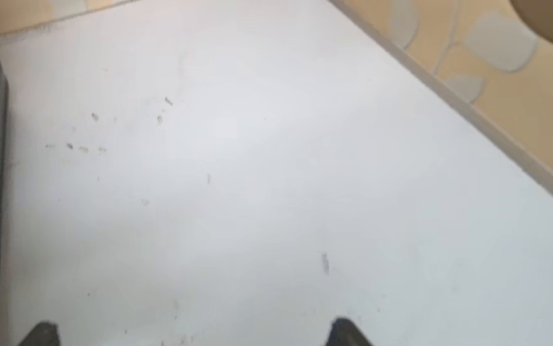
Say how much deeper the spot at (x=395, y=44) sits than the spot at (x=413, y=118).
The spot at (x=395, y=44) is 5.8 inches farther back.
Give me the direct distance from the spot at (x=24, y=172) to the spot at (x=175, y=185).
Close to 5.3 inches.
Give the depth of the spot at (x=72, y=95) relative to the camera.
It's 15.6 inches away.
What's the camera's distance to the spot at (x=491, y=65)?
17.5 inches from the camera.
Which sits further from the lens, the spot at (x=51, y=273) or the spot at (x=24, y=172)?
I think the spot at (x=24, y=172).
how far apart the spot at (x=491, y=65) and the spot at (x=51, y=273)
Estimated: 16.6 inches.
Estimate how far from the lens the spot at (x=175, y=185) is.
Close to 13.2 inches.
